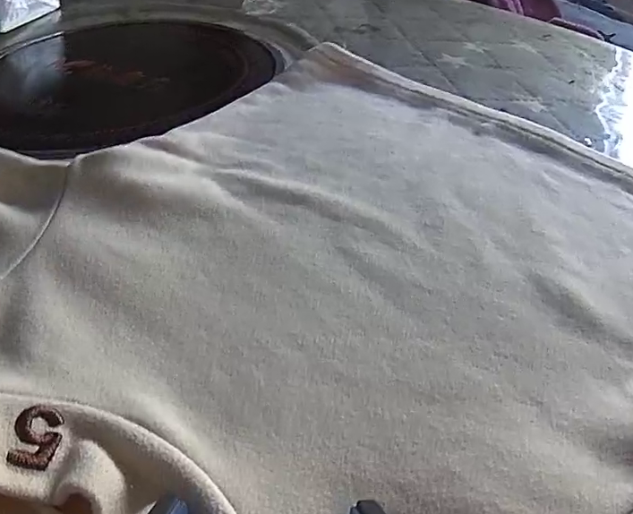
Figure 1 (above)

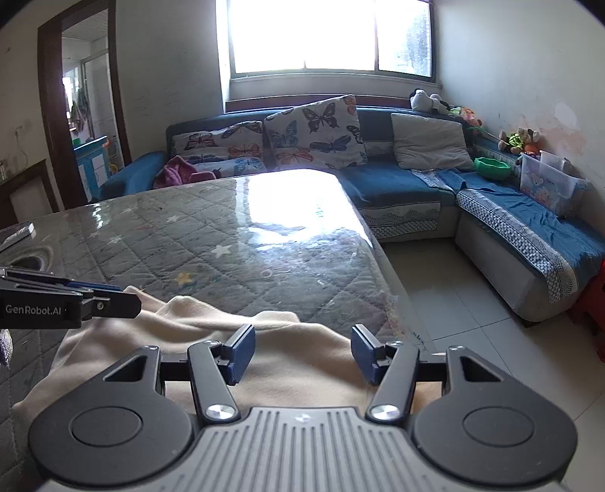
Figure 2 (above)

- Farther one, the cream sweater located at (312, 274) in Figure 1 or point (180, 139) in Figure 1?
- Point (180, 139) in Figure 1
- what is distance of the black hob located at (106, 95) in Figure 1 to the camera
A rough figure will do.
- Approx. 40 cm
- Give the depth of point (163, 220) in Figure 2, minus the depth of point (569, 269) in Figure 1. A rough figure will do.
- 18 cm
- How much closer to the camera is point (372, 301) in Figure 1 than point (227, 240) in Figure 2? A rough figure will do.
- 14 cm
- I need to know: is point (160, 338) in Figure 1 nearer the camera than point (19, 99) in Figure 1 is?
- Yes
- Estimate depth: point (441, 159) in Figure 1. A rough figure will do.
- Approx. 30 cm
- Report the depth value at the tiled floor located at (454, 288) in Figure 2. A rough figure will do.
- Approx. 121 cm
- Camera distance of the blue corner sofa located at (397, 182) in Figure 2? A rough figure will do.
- Approx. 143 cm
